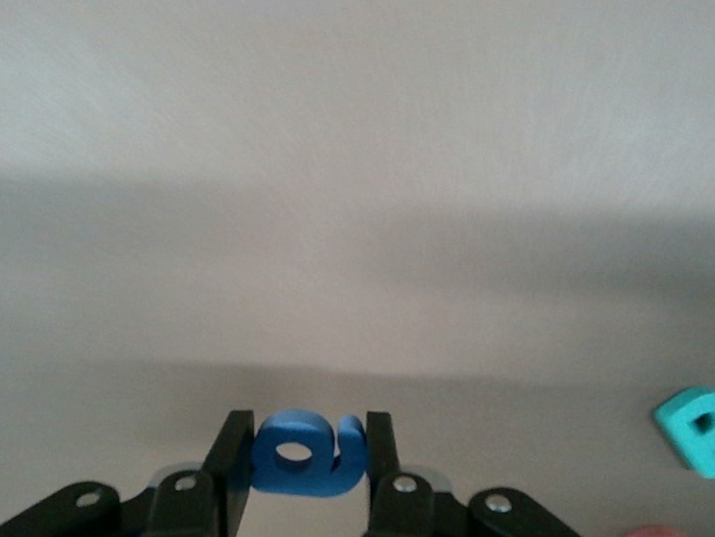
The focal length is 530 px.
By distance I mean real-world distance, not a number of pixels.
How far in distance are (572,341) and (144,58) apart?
195mm

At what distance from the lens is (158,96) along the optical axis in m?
0.191

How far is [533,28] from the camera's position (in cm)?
19.1

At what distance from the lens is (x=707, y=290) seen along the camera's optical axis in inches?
8.30

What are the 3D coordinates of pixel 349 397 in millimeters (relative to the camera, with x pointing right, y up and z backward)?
(-3, -52, -214)

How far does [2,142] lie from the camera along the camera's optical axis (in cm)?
19.2

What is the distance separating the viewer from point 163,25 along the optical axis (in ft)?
0.612

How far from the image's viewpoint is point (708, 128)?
0.654 ft

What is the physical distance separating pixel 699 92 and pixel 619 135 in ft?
0.106

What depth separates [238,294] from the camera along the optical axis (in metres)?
0.205

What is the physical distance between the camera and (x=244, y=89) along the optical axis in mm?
192

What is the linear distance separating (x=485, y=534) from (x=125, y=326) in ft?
0.513

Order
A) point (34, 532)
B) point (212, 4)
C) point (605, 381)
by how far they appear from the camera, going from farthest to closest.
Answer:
point (605, 381) → point (212, 4) → point (34, 532)

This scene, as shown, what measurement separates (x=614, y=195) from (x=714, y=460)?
0.114 metres

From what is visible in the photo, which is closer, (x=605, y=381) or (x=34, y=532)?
(x=34, y=532)

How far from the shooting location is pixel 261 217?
20.0 centimetres

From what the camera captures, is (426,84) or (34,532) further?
(426,84)

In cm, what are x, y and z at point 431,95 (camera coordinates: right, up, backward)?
(2.7, 6.3, -19.4)

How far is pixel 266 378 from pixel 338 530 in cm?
7.3

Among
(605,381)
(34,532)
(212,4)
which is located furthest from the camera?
(605,381)

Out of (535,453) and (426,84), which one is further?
(535,453)

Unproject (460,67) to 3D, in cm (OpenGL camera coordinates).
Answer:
(3.7, 7.3, -19.3)

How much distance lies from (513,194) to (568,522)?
14.1cm
